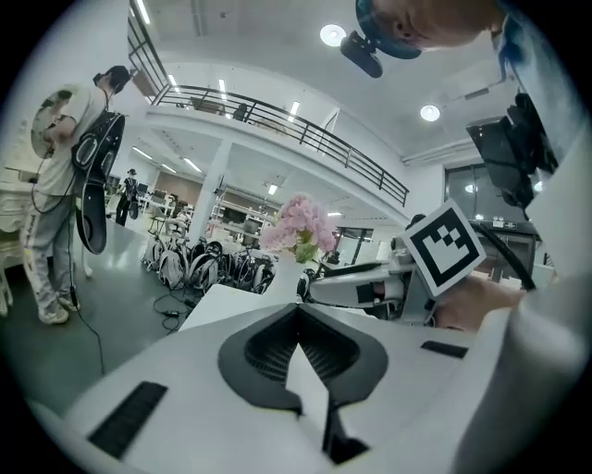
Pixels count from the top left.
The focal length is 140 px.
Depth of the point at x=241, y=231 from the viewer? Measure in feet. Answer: roughly 8.5 ft
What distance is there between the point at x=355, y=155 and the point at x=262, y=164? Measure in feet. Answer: roughly 8.0 ft
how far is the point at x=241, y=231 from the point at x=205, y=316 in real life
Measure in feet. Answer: roughly 8.1 ft
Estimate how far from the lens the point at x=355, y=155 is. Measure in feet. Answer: roughly 10.6 ft
